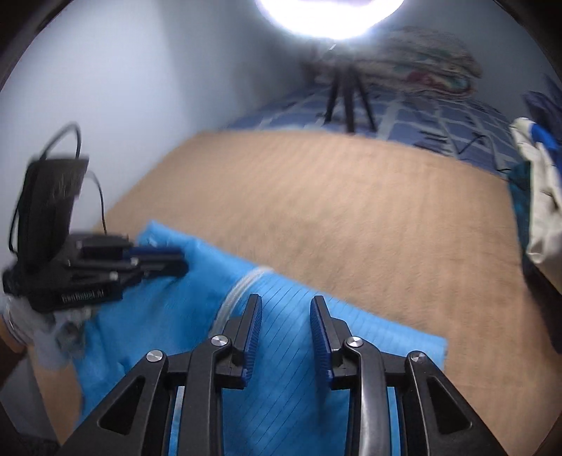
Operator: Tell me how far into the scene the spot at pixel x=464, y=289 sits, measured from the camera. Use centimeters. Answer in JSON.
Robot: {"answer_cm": 13.1}
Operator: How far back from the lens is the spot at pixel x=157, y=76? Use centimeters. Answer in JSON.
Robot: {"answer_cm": 33.7}
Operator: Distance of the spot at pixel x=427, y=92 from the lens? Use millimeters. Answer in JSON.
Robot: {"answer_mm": 508}
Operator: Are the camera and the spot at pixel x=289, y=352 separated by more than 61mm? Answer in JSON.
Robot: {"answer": true}
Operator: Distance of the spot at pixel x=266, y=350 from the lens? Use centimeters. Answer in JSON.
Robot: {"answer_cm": 11.1}
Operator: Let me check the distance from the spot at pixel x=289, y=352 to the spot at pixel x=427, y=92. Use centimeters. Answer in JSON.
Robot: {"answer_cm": 89.1}
